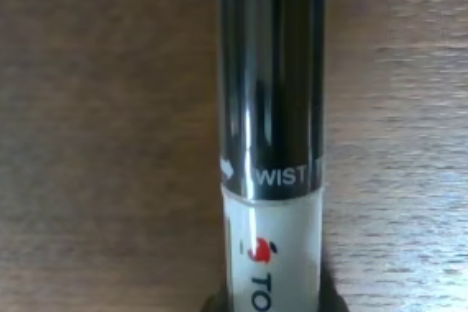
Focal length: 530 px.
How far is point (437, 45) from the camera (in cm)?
8.2
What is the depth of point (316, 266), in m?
0.080
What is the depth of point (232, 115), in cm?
7.2
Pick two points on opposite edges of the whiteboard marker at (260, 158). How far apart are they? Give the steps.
Physical span ≈ 1.4 cm
Edges: (220, 158), (322, 158)
Span in the image = 322 - 220 = 102 px
